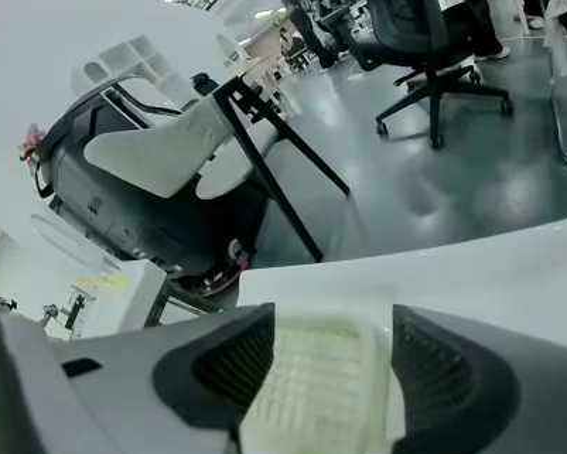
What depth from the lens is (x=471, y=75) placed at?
0.69 meters

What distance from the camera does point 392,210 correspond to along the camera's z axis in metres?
0.72

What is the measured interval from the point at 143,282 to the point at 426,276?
0.51 metres

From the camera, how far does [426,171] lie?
686mm

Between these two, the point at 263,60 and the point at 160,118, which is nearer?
the point at 160,118

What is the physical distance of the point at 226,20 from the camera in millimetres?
4029

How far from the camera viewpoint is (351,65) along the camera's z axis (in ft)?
7.22

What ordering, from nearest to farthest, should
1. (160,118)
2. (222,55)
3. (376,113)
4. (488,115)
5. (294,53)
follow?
(488,115) < (160,118) < (376,113) < (222,55) < (294,53)

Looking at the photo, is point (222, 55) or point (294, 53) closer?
point (222, 55)

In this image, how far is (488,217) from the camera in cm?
45.3

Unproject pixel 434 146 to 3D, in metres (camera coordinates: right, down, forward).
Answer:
(0.605, -0.324, 0.684)

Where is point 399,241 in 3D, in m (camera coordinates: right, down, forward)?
(0.378, 0.054, 0.636)

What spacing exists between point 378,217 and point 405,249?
0.18m

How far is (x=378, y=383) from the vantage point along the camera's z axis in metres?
0.10

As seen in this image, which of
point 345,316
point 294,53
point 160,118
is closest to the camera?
point 345,316

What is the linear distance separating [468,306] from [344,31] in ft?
3.21

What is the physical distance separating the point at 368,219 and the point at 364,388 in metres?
0.74

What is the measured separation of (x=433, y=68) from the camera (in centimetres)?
51.9

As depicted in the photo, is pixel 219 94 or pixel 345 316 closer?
pixel 345 316

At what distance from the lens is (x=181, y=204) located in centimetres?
92.2

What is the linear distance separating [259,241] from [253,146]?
0.67 meters

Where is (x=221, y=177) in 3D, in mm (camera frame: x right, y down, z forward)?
(-219, -168, 735)

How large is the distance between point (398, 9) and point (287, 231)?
101.7cm
